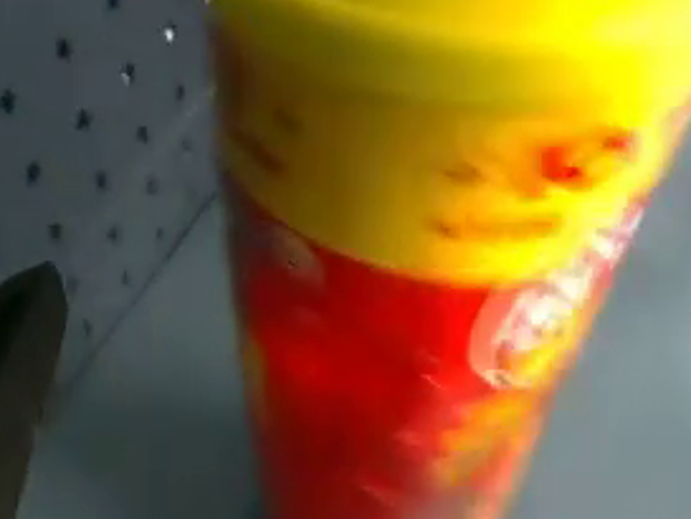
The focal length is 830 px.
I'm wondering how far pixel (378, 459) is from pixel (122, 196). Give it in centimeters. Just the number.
19.1
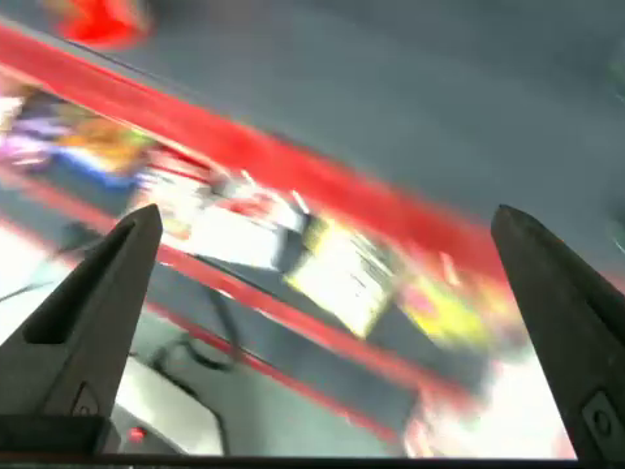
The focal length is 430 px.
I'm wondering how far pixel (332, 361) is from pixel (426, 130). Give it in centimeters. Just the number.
82.4
